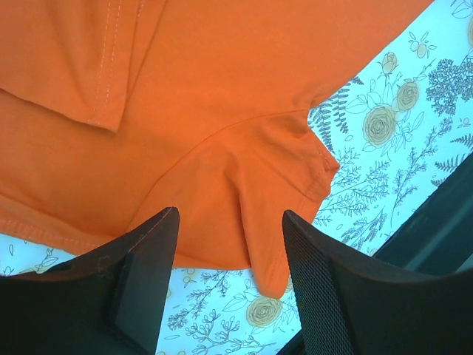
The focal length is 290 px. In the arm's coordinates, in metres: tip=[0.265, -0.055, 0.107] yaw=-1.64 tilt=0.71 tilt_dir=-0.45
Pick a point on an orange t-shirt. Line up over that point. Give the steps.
Orange t-shirt: pixel (143, 106)
Spot straight below the gripper: (194, 177)
Gap right in the picture ≈ -0.036 m
Gap up in the picture ≈ 0.056 m
Picture right, in the arm's axes = (cos(yaw), sin(yaw)) = (cos(-1.64), sin(-1.64)) = (-0.069, -0.998)
Picture up, in the arm's axes = (-sin(yaw), cos(yaw)) = (0.998, -0.069)
Move = gap right × picture right + gap up × picture up = -0.036 × (-0.069, -0.998) + 0.056 × (0.998, -0.069) = (0.058, 0.032) m
New position = tip + move = (0.265, -0.055) + (0.058, 0.032) = (0.323, -0.023) m
Length of the move = √(0.058² + 0.032²) = 0.066 m
Lined up before moving (within 0.02 m)? 0.066 ≥ 0.02, so no
